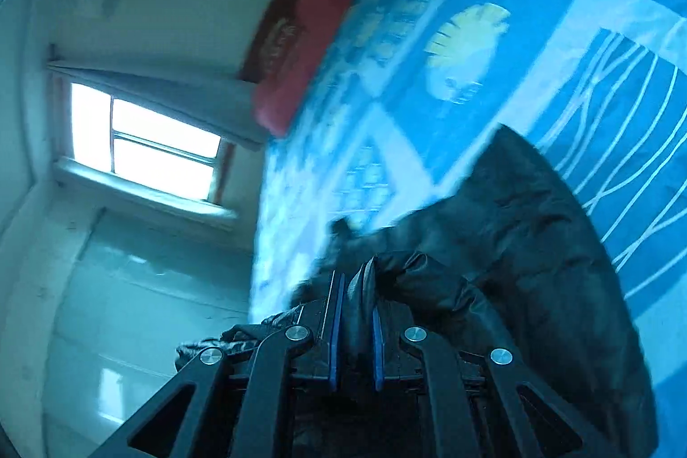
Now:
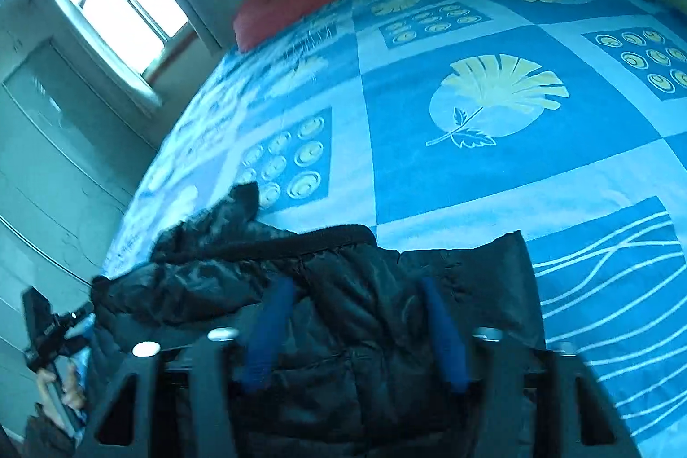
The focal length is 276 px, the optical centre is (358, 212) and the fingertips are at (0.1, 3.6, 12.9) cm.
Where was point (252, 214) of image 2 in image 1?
[352, 238]
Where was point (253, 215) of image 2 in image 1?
[354, 238]
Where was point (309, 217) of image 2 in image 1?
[392, 212]
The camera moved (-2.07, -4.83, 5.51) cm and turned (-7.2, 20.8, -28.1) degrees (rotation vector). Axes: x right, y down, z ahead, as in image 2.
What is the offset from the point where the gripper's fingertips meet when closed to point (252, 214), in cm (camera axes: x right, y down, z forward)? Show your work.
In image 1: (352, 238)
Lens distortion: small
Without the rotation = (352, 238) rotated by (7.2, -20.8, 28.1) degrees = (246, 173)
Shift in y = 173 - 214 = -41 px
Pixels from centre = 173 - 212 = -39 px
Depth = (focal length · move down - pixels from centre · move ahead) / shift = (276 · (-4.83) - (-39) · 5.51) / (-41) = (-1333.08 - (-214.89)) / (-41) = -1118.19 / (-41) = 27.3 cm
Right of the camera ≈ -11.1 cm
Down from the camera ≈ 0.2 cm
Offset = (right, down, depth) - fingertips = (-11.1, 0.2, 27.3) - (0.1, 3.6, 12.9) = (-11.2, -3.4, 14.4) cm
Would the fingertips close on that exact spot? no
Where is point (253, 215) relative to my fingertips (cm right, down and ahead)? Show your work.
In image 1: (354, 238)
Lens distortion: small
Without the rotation = (354, 238) rotated by (7.2, -20.8, 28.1) degrees = (249, 174)
Shift in y = 174 - 215 = -41 px
Pixels from centre = 174 - 212 = -38 px
Depth = (focal length · move down - pixels from centre · move ahead) / shift = (276 · (-4.83) - (-38) · 5.51) / (-41) = (-1333.08 - (-209.38)) / (-41) = -1123.7 / (-41) = 27.4 cm
Right of the camera ≈ -11.0 cm
Down from the camera ≈ 0.4 cm
Offset = (right, down, depth) - fingertips = (-11.0, 0.4, 27.4) - (0.1, 3.6, 12.9) = (-11.1, -3.2, 14.5) cm
Would the fingertips close on that exact spot? no
